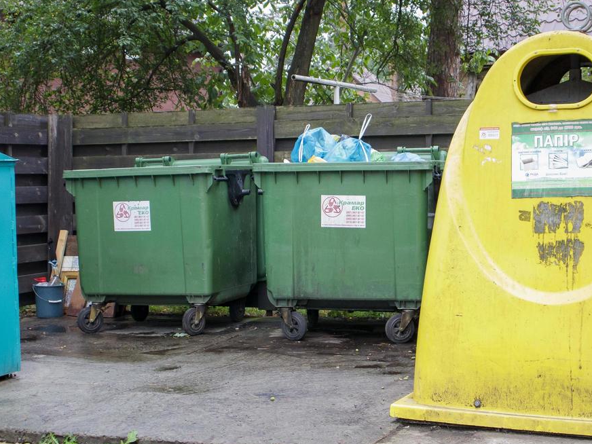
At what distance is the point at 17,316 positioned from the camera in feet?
18.9

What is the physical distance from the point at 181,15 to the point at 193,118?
3.11 m

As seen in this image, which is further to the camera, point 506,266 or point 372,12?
point 372,12

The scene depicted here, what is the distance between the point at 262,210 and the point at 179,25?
5.55m

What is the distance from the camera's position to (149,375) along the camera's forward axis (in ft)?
19.0

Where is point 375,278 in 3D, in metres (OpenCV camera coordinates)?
(0.59, 0.42, 6.87)

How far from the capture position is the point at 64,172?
8.01 metres

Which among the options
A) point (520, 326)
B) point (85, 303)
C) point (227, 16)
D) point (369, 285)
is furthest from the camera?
point (227, 16)

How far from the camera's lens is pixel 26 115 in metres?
8.94

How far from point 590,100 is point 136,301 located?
466 cm

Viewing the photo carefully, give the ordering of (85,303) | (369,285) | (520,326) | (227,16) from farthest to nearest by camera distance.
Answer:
1. (227,16)
2. (85,303)
3. (369,285)
4. (520,326)

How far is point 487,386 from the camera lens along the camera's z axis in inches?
168

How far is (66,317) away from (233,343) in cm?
234

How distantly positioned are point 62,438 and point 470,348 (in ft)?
6.50

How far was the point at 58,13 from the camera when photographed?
11.2m

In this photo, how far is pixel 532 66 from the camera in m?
4.47

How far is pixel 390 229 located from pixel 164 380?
215 cm

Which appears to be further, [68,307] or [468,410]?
[68,307]

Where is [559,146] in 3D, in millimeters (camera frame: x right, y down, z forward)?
(1207, -347, 4217)

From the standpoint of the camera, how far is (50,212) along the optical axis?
9087 millimetres

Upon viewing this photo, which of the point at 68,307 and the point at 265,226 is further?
the point at 68,307

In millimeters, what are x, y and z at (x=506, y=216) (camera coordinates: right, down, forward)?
(979, -27, 4298)

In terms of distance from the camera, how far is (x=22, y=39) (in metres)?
11.8
